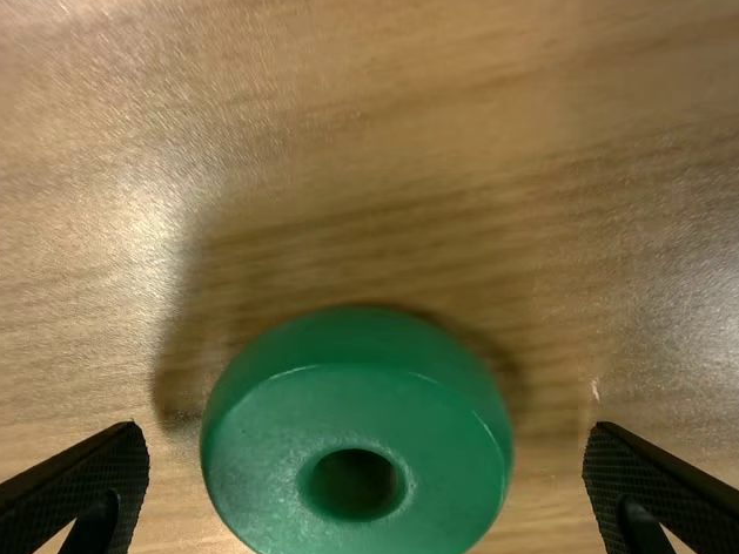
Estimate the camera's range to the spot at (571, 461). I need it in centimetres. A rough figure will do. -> The spot at (571, 461) appears at a camera distance of 10 centimetres.
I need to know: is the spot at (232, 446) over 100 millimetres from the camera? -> no
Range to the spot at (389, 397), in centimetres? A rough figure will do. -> From where the picture was taken, the spot at (389, 397) is about 7 centimetres away.
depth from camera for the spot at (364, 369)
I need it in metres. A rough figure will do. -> The camera sees the spot at (364, 369) at a depth of 0.07 metres.
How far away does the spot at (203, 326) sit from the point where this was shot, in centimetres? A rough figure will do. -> The depth of the spot at (203, 326) is 9 centimetres.
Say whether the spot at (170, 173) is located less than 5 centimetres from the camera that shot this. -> no
